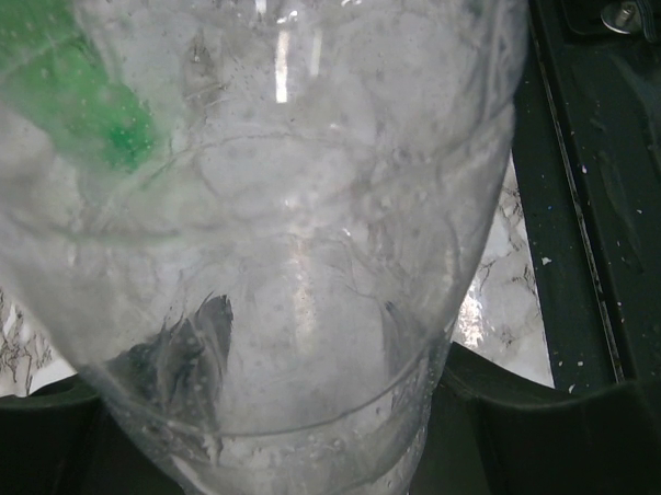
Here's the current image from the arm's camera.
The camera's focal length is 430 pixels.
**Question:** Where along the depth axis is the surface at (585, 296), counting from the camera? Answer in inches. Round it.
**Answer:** About 9 in.

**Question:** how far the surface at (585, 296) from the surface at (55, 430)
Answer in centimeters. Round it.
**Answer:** About 25 cm.

